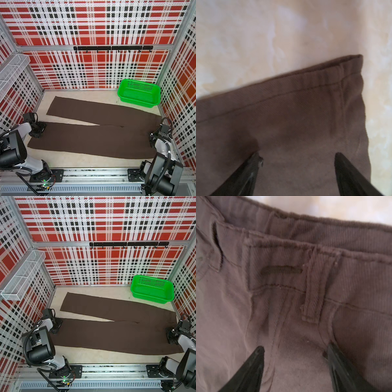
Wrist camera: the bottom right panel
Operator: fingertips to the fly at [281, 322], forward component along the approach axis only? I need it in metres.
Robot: 0.019 m
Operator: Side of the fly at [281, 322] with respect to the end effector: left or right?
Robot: left
